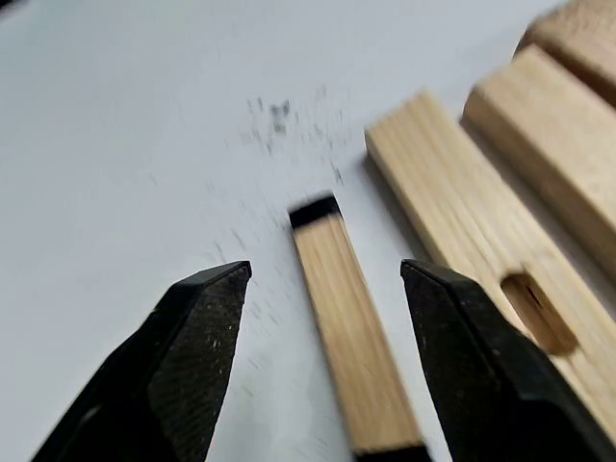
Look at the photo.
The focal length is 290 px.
Judging by depth only, is pixel (408,157) nearer to the viewer than pixel (304,427)? Return a boolean. False
Which of pixel (480,312) and pixel (318,439) is at the front, depth-wise? Answer in a sentence. Pixel (480,312) is nearer the lens.
What distance is there between pixel (408,157) and pixel (511,295), in mm? A rough figure will do. Tell me briefly. Best guess: 73 mm.
At what distance from the camera does pixel (577,351) appear, in mm? A rough figure will do. Tell me briefly. Maybe 97 mm.
